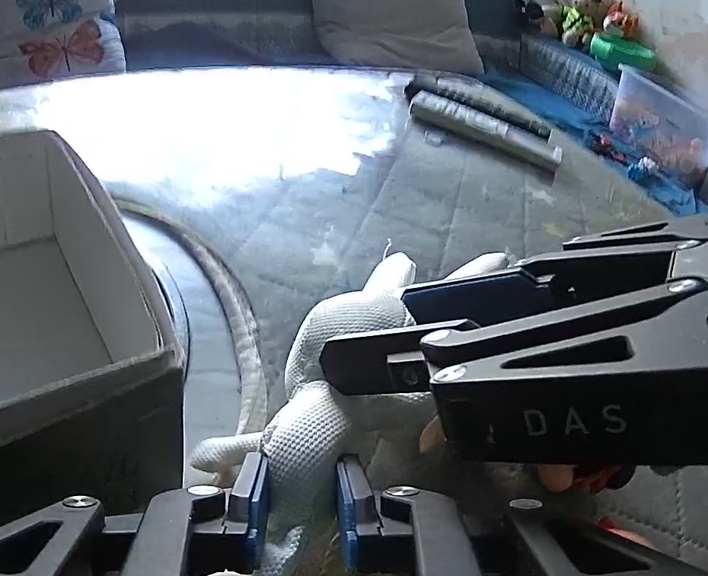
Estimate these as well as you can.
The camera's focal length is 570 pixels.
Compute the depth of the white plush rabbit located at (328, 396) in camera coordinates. 6.3 inches
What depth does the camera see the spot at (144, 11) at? 60.8 inches
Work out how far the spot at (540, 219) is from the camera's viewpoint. 17.0 inches
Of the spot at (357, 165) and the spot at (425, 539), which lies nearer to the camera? the spot at (425, 539)
